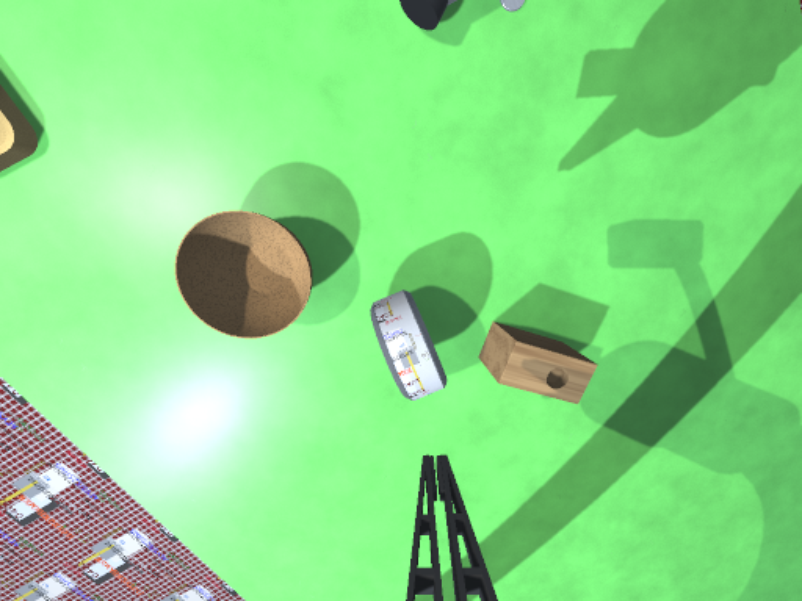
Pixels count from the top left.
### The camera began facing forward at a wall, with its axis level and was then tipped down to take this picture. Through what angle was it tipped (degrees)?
Approximately 75 degrees

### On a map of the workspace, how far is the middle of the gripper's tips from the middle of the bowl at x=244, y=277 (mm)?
Approximately 127 millimeters

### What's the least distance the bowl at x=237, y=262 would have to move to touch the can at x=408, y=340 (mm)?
Approximately 47 millimeters

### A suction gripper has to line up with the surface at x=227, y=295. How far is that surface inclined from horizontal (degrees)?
Approximately 54 degrees

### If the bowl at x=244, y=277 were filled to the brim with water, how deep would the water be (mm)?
Approximately 47 millimeters

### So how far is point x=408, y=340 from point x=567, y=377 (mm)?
Approximately 153 millimeters

